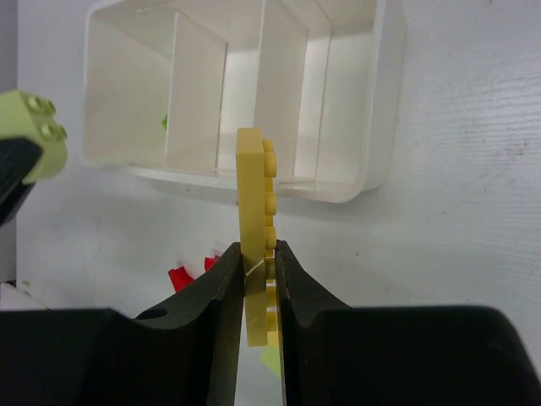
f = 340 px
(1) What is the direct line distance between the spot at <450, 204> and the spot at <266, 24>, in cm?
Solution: 17.4
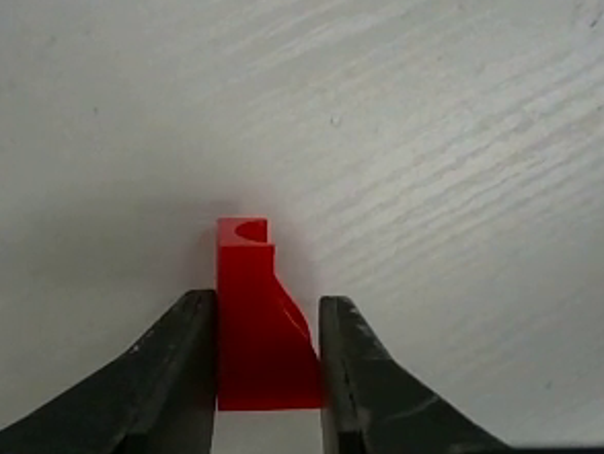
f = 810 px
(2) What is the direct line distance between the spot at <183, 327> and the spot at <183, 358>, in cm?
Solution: 1.5
